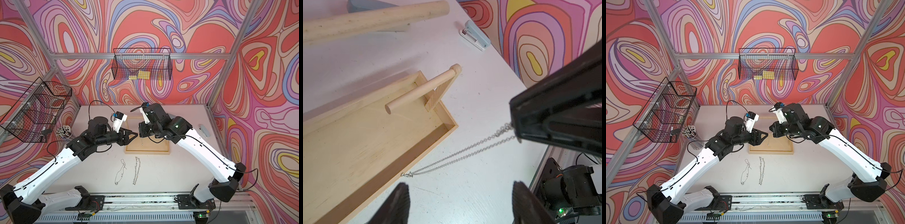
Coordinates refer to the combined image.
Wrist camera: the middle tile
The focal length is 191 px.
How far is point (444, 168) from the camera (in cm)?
39.6
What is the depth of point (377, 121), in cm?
37.2
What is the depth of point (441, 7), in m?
0.240
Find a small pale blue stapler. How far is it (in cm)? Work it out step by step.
Location: (474, 34)
Edges: (464, 26), (486, 49)
Apparent size = sqrt((486 - 464)^2 + (49 - 26)^2) = 32 px
Actual size: about 10.1 cm
Depth = focal length * actual size / apparent size = 191 * 10.1 / 32 = 60.3 cm
